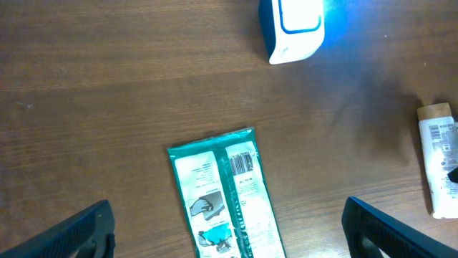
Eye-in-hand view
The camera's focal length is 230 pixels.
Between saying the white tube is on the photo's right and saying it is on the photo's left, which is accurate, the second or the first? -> The first.
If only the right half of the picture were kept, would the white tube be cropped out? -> No.
